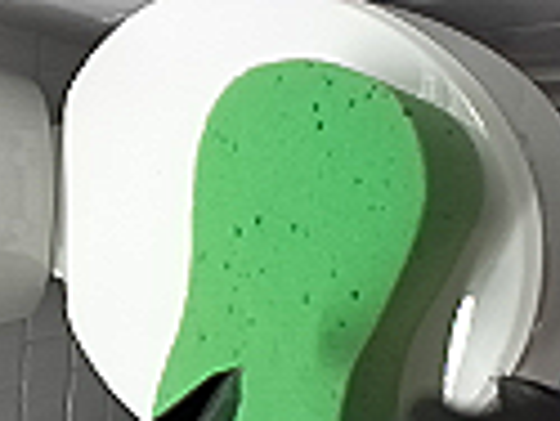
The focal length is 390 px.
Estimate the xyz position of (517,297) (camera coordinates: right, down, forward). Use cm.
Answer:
(9.7, 3.6, 15.4)

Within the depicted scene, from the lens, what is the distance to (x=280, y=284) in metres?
0.16

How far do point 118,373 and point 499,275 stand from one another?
14.33 inches

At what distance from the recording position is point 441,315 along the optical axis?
171 mm

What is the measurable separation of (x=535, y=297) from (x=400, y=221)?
7.9 cm

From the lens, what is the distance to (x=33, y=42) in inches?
25.54

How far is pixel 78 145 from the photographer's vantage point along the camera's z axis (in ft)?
1.43

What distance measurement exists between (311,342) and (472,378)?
0.08m

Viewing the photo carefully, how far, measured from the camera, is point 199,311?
19.4 cm

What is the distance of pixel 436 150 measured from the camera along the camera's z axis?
0.417 ft

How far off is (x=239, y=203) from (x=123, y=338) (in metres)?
0.29

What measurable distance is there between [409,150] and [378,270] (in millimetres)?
41

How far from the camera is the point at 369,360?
146 millimetres

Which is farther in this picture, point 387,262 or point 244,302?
point 244,302

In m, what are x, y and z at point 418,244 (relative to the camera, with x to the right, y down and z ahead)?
(0.045, 0.011, 0.124)

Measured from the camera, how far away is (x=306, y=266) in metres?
0.15

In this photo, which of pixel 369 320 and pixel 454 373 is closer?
pixel 369 320

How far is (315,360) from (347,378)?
1.4cm

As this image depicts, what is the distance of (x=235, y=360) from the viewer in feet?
0.58

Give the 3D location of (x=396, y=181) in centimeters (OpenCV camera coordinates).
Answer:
(3.8, -0.9, 12.5)

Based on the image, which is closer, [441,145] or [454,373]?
[441,145]
